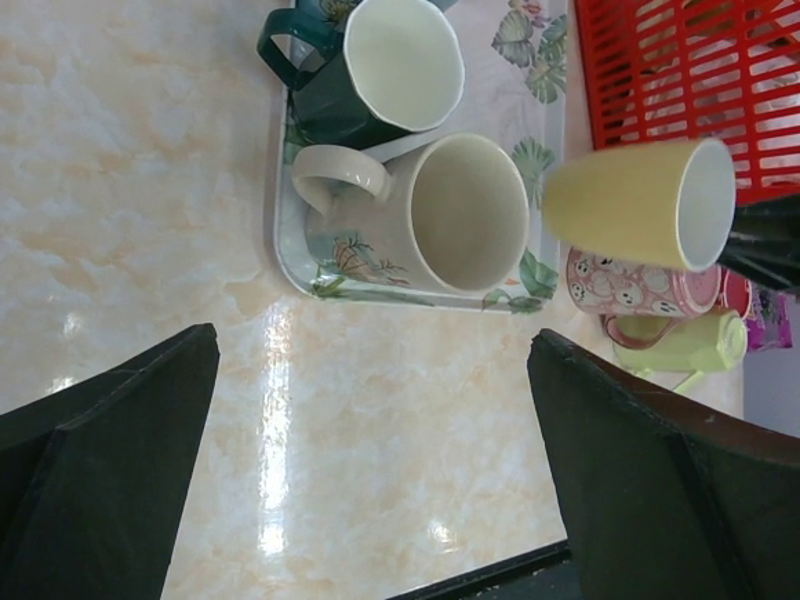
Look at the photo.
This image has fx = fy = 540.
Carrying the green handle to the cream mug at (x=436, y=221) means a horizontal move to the right in the frame.
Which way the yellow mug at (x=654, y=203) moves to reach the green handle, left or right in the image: left.
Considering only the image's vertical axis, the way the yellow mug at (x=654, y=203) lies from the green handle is down.
